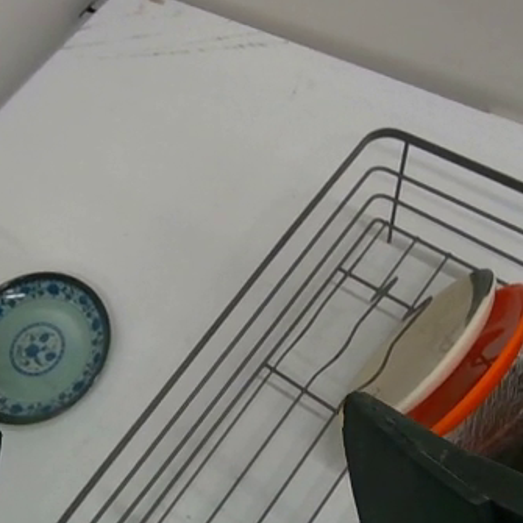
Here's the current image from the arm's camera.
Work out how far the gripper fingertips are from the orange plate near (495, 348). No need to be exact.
29 cm

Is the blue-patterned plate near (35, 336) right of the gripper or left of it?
left

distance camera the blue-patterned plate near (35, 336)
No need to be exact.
57 cm

